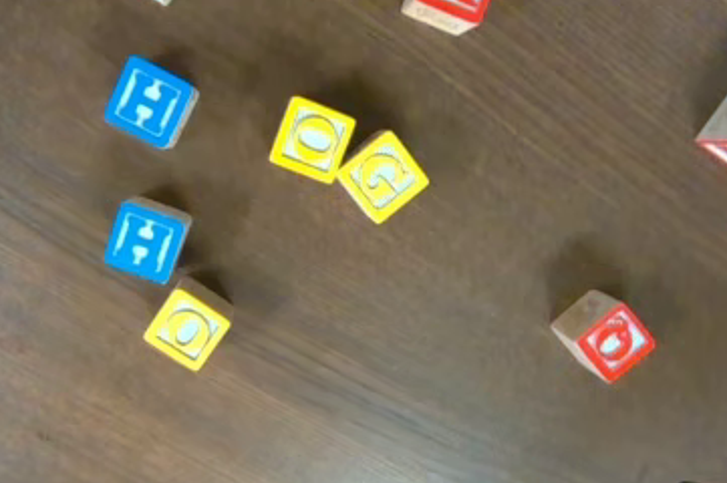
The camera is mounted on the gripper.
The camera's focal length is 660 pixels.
The real width of the small yellow block seen at (313, 135) is roughly 3.0 cm.
The distance from the camera to the small yellow block seen at (313, 135) is 28.7 cm.
